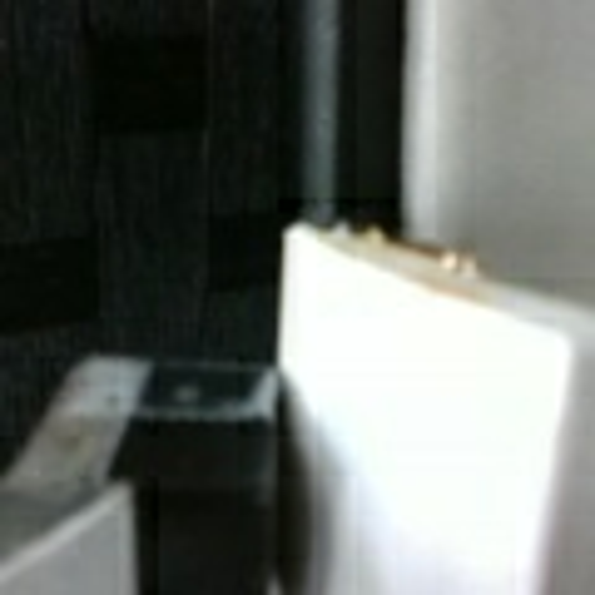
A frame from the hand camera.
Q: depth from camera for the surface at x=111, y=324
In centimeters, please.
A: It's 25 cm away.
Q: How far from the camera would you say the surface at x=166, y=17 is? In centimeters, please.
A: I'd say 22 cm.
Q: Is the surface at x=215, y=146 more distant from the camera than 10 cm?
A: Yes
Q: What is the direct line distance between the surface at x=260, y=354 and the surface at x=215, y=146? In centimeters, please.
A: Around 8 cm.
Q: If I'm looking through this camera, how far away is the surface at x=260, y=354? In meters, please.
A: Estimated at 0.29 m.
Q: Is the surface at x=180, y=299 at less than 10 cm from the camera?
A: No
